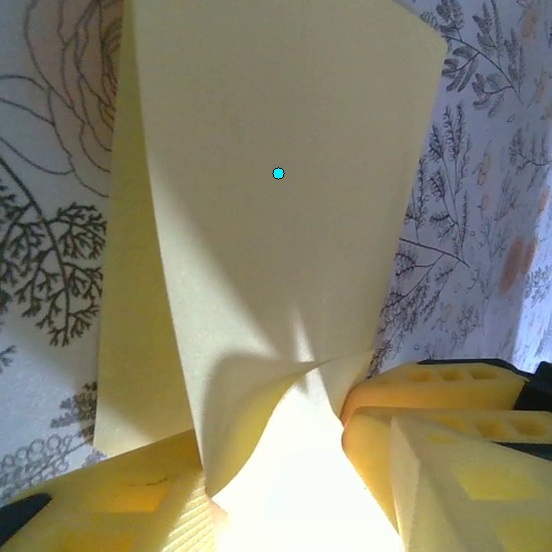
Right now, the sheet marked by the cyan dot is 6 cm from the gripper tips.
